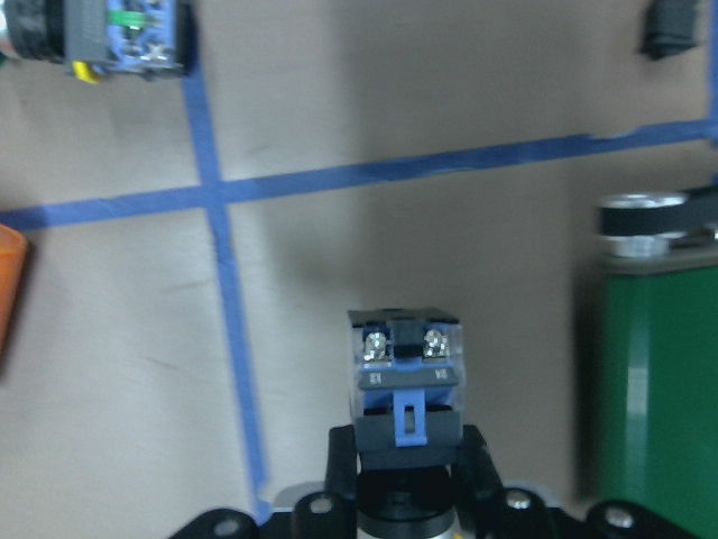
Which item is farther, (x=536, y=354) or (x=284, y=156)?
(x=536, y=354)

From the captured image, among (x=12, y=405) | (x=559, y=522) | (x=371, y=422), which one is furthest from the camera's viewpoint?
(x=12, y=405)

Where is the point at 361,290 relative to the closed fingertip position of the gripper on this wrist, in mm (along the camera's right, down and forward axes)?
(-13, -48, 90)

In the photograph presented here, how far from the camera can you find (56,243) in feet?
0.763

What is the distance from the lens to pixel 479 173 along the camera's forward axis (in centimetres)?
24.3

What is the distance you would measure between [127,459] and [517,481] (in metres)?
0.201

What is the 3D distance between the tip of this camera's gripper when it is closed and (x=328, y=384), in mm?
103

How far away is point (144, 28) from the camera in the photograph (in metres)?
0.194

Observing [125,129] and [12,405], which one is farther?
[12,405]

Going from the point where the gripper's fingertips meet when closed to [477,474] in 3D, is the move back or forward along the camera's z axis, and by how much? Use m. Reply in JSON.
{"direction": "back", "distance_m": 0.034}

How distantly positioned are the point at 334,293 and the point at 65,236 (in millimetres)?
124

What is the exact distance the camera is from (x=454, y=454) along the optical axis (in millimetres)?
141

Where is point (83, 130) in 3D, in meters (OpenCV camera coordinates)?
(-0.120, -0.061, 0.225)

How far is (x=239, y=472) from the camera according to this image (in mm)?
264

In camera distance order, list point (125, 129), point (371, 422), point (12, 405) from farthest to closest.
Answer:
1. point (12, 405)
2. point (125, 129)
3. point (371, 422)

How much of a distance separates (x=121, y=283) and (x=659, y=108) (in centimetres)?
26.3

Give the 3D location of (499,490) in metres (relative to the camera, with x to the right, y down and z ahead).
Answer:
(0.031, 0.049, 0.117)

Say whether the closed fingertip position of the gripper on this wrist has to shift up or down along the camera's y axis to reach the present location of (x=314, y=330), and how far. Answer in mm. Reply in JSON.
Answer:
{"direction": "up", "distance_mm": 29}

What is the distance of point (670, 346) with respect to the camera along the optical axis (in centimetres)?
19.0

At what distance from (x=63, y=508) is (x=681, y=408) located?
286 millimetres

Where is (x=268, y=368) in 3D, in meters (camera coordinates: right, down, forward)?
(-0.046, 0.047, 0.254)

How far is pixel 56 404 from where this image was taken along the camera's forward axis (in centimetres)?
24.8

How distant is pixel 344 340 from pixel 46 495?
0.167 m

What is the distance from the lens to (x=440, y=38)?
0.753 feet

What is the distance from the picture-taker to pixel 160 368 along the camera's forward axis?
24.9 centimetres

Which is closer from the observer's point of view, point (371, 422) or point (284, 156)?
point (371, 422)
